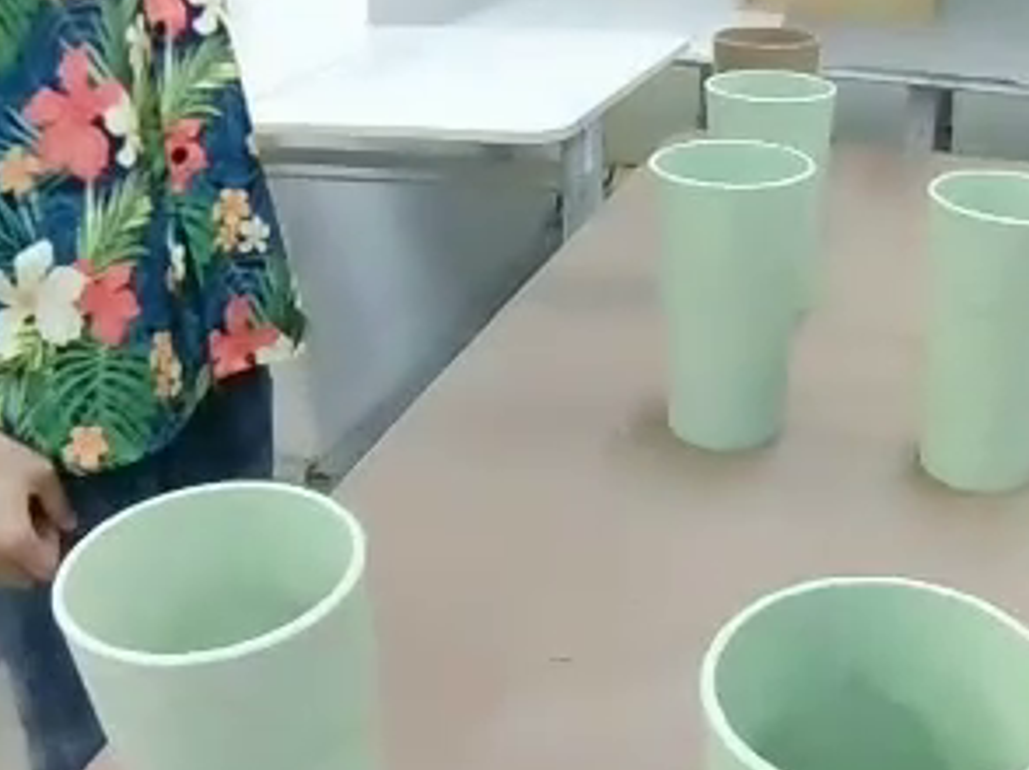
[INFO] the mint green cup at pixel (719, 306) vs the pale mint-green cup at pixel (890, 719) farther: The mint green cup.
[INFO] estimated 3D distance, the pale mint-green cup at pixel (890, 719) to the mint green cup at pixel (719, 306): 36.4 cm.
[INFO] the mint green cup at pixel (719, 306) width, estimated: 7.3 cm.
